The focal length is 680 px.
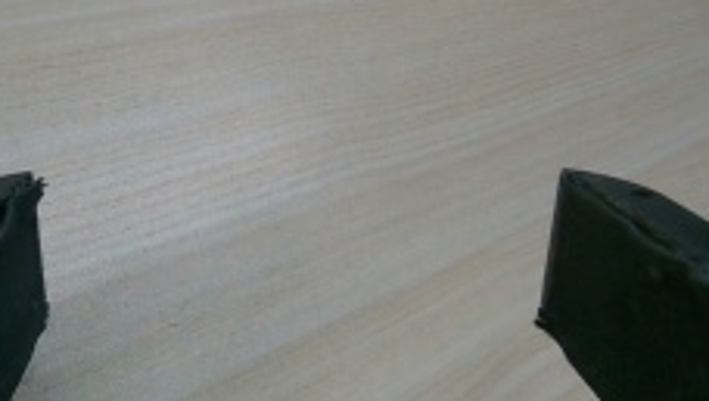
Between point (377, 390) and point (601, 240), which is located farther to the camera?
point (377, 390)

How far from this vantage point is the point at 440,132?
197 mm

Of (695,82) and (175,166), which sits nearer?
(175,166)

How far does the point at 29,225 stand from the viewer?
8.5 centimetres

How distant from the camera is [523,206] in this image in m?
0.202

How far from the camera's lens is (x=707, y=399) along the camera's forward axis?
0.247 feet

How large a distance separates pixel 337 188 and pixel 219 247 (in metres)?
0.037

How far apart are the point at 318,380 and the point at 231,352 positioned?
0.066 ft

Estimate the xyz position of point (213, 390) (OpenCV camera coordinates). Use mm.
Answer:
(-28, 37, 130)

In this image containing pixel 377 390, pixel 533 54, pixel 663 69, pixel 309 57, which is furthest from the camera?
pixel 663 69

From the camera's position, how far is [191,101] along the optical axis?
155 millimetres

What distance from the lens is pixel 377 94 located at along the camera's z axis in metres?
0.190

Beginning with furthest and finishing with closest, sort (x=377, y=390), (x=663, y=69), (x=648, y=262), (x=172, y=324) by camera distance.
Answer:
(x=663, y=69), (x=377, y=390), (x=172, y=324), (x=648, y=262)

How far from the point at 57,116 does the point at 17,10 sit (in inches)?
1.11

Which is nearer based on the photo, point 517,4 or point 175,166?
point 175,166

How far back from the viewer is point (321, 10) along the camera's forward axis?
19.3 cm

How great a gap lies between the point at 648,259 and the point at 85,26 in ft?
0.408

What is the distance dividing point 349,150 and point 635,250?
0.327ft

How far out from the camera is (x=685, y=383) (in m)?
0.078

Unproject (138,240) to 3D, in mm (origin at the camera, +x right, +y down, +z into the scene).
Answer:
(-44, 8, 133)

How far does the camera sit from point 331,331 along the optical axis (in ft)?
0.492

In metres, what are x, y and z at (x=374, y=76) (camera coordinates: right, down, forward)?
(0.005, -0.035, 0.193)
